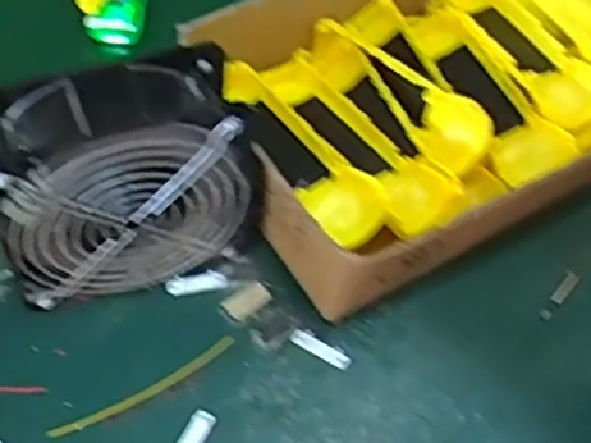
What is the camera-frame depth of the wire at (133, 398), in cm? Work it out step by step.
Opposite edges: (51, 439), (235, 340)
True span parallel to the image plane ≈ 12.8 cm
Span in pixels = √((235 − 51)² + (439 − 340)²) = 209 px
Focal length ≈ 790 px
Depth = focal length × true span ÷ span in pixels = 790 × 12.8 ÷ 209 = 48.4 cm
